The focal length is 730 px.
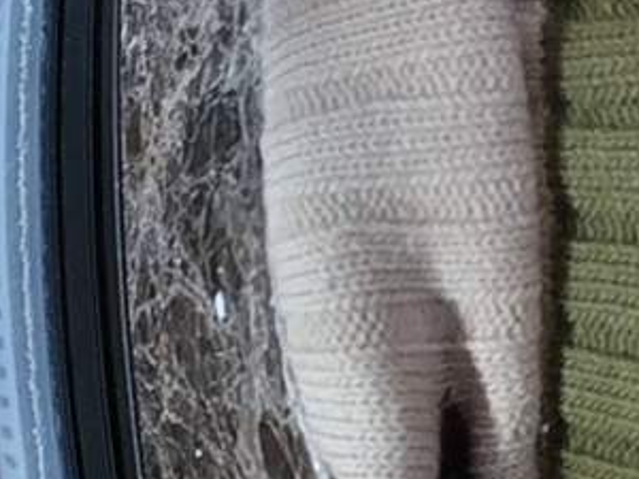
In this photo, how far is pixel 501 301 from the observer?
7.3 cm

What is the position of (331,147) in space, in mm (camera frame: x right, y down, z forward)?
(1, -10, 76)

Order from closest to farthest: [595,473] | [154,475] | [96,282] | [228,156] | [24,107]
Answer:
[595,473] → [228,156] → [154,475] → [96,282] → [24,107]

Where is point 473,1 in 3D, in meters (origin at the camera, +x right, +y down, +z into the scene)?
(0.016, -0.025, 0.072)

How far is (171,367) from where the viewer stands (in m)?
0.16

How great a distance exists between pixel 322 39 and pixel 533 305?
3.6cm

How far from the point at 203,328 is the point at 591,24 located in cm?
10.1

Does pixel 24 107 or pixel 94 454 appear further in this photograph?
pixel 24 107

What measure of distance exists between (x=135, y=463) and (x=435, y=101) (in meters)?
0.14

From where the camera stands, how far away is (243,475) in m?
0.14

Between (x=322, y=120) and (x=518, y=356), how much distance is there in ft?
0.11

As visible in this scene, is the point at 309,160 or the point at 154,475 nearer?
the point at 309,160

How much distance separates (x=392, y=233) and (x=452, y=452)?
0.02 meters

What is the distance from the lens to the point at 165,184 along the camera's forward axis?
160 millimetres

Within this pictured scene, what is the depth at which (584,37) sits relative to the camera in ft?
0.24

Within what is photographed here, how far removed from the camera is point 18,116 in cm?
23.5

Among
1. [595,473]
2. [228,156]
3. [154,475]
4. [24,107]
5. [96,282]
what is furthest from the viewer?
[24,107]

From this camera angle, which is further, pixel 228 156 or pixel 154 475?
pixel 154 475

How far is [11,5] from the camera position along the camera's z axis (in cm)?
24.7

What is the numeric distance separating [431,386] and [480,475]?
0.040 feet

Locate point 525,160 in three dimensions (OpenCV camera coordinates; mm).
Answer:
(21, -8, 73)

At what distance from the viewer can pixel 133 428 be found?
6.88 inches

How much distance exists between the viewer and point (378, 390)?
0.07 metres
